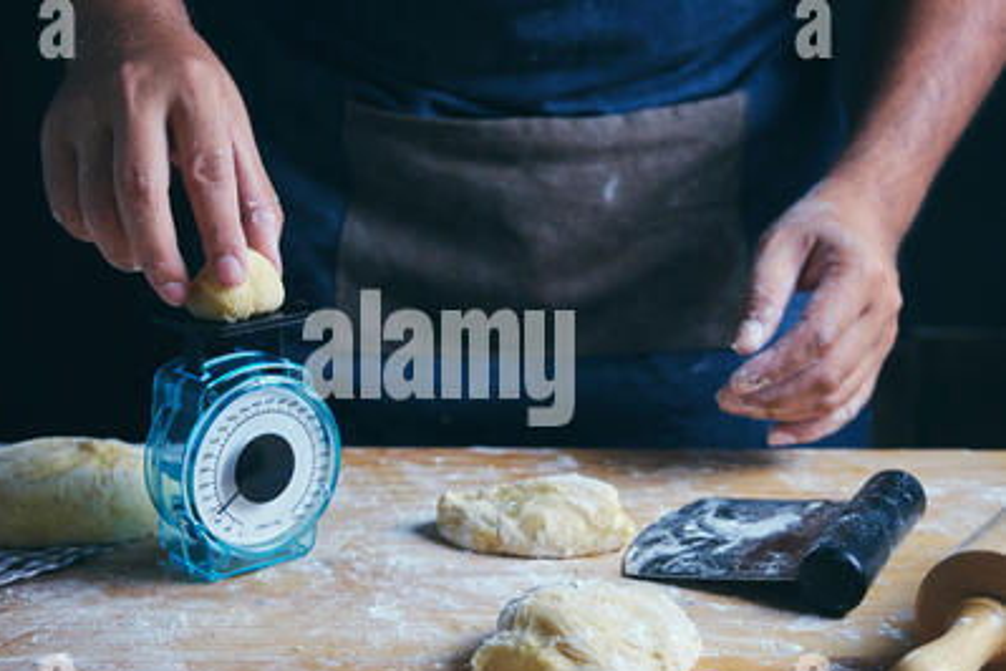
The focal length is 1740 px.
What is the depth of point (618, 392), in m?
1.19
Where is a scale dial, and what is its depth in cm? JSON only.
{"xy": [260, 467], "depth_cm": 91.6}
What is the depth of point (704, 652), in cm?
83.0
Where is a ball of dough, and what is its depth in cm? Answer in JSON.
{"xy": [46, 495], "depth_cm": 95.7}
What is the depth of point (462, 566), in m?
0.93
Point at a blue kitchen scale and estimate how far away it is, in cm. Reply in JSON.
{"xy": [238, 447], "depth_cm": 90.2}
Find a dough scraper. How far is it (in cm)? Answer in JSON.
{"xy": [785, 543], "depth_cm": 91.6}
